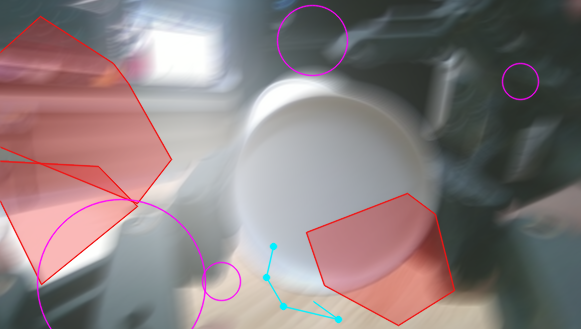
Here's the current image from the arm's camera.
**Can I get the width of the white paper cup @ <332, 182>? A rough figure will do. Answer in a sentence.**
The width of the white paper cup @ <332, 182> is 6 centimetres.

